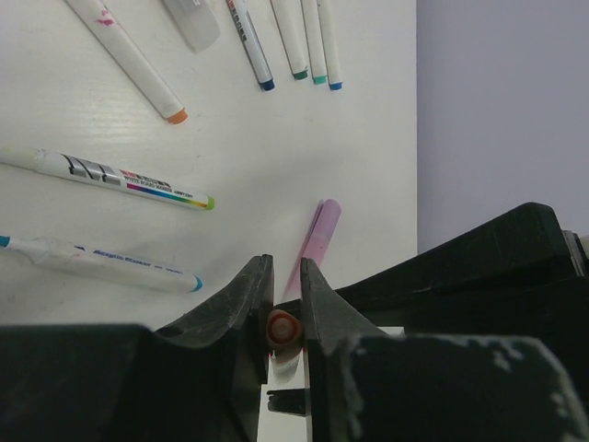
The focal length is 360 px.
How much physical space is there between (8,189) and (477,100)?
0.704m

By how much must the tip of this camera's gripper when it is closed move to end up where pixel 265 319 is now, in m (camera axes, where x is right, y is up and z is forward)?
(-0.006, -0.013, -0.037)

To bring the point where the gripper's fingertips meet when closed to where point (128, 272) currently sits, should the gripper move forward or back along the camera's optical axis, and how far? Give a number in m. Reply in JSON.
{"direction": "forward", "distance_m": 0.035}

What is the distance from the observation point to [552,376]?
0.031 m

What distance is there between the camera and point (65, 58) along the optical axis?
16.0 cm

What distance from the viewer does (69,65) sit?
0.528 feet

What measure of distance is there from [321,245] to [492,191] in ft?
1.563

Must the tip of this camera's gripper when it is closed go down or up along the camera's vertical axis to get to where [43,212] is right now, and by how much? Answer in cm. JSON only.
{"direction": "up", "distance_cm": 2.2}

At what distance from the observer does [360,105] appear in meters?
0.441

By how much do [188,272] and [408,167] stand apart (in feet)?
1.656

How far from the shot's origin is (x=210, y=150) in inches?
9.35

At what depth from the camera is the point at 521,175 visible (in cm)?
63.9

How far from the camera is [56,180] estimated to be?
0.159 m

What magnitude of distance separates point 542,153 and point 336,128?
441mm

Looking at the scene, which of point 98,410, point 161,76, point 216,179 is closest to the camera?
point 98,410

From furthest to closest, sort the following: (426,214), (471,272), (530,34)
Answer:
1. (426,214)
2. (530,34)
3. (471,272)

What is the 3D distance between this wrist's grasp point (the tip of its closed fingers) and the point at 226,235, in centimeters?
11.5

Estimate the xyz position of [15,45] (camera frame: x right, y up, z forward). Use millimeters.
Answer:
(-114, 72, 144)

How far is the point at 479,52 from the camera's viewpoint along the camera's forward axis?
63.0 cm

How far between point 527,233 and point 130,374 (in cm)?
13.5

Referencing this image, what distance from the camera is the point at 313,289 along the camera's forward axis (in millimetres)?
103

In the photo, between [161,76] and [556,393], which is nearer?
[556,393]

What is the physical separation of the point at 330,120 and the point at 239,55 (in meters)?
0.145

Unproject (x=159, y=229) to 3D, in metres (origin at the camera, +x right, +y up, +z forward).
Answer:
(-0.080, -0.003, 0.207)

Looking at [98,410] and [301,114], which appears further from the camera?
[301,114]

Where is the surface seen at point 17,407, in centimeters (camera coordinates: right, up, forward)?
(-2.3, -1.5, 3.0)
